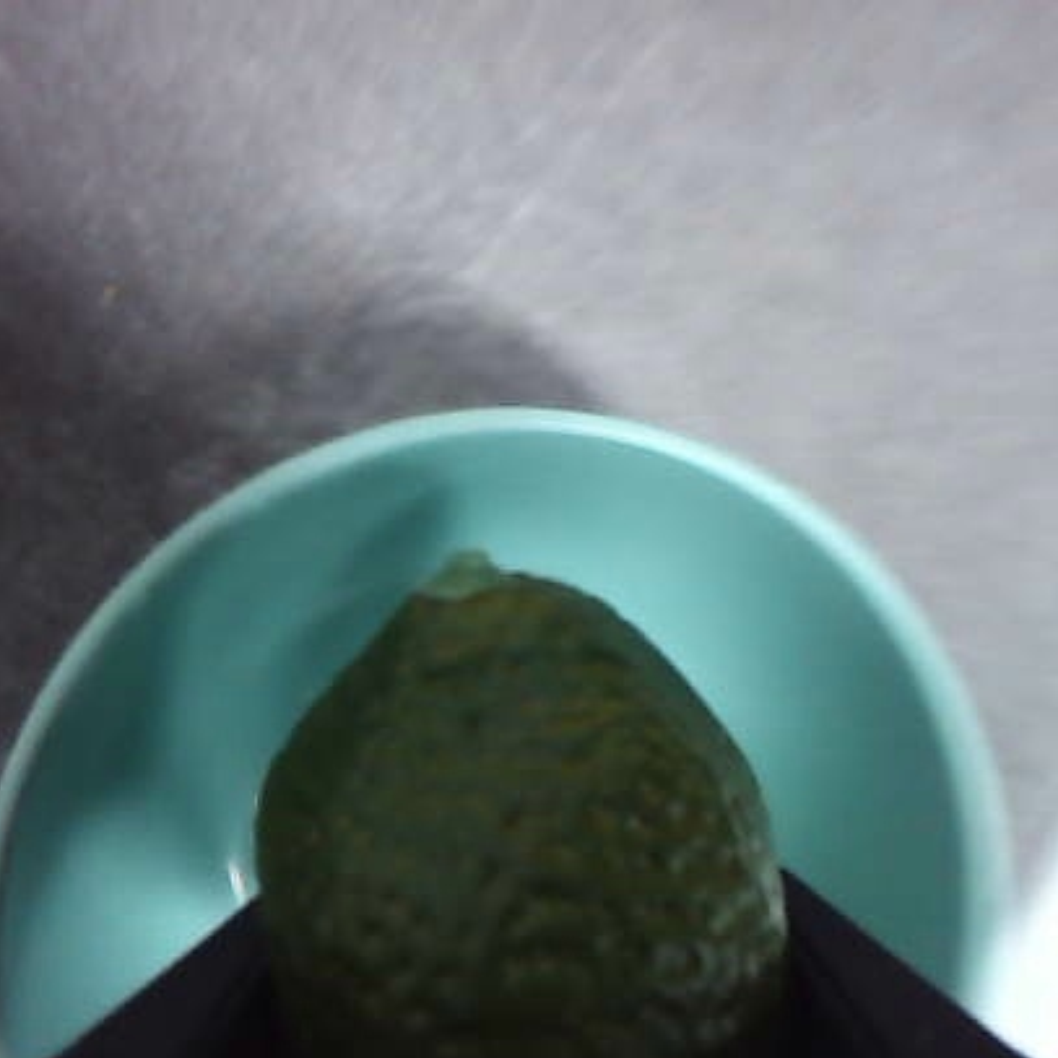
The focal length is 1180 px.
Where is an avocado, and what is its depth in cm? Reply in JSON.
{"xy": [523, 911], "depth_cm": 8.8}
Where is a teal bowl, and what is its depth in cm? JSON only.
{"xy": [118, 846], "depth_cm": 15.1}
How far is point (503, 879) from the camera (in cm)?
9.0
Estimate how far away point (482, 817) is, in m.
0.096
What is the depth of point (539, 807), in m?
0.096
